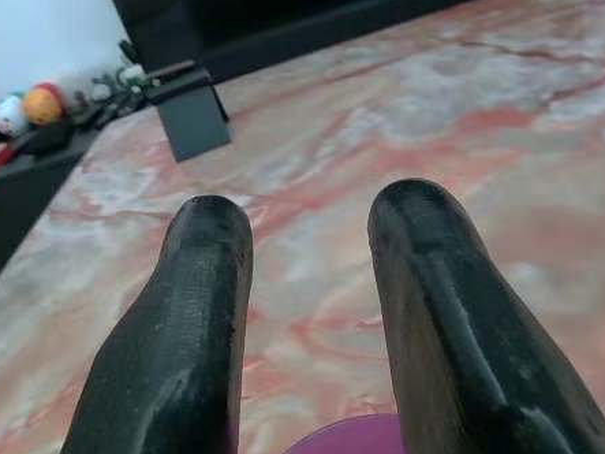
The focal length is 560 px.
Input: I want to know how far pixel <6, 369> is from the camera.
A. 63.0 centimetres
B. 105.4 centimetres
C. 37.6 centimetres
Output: C
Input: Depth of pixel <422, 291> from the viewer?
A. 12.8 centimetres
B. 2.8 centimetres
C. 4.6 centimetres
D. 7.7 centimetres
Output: D
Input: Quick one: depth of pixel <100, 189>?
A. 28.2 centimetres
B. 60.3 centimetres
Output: B
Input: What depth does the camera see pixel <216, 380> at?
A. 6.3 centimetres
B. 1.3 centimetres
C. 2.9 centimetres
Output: A
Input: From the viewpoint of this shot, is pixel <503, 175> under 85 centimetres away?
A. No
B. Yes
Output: B
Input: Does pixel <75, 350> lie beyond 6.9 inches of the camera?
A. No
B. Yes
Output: B
